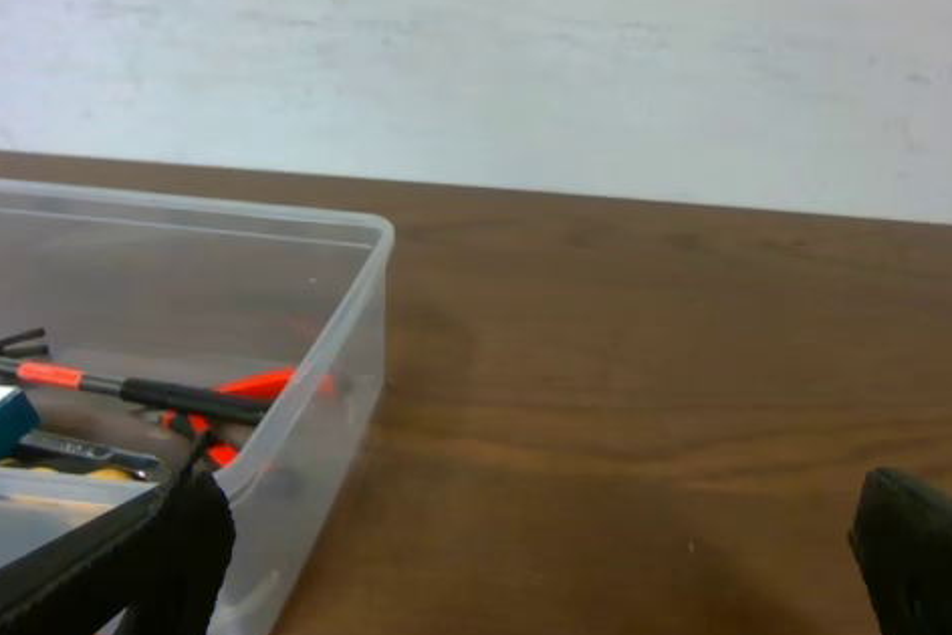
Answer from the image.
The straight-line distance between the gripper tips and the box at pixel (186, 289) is 32.3 cm.
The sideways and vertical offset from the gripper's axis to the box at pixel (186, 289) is 19.2 cm left and 7.9 cm down.
